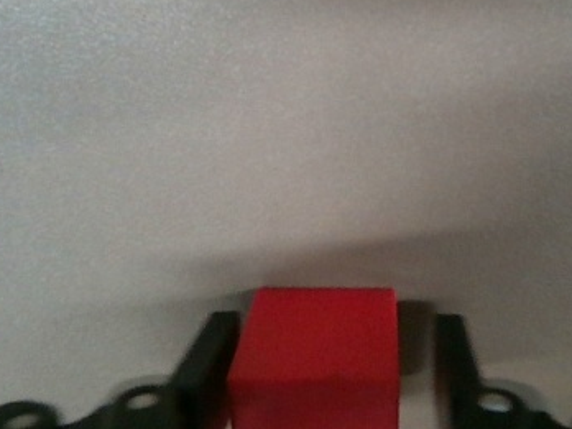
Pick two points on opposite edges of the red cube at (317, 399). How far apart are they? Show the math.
Physical span ≈ 3.5 cm
Endpoints: (230, 399), (398, 399)
Span in the image = 398 − 230 = 168 px
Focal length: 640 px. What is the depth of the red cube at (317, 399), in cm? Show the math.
Distance = focal length × physical span / span in the image = 640 × 3.5 / 168 = 13.3 cm
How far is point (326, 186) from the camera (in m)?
0.145
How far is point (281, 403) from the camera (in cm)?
13.1
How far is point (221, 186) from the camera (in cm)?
14.6
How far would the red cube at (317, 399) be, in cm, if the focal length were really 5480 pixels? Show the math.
Distance = focal length × physical span / span in the image = 5480 × 3.5 / 168 = 114.2 cm
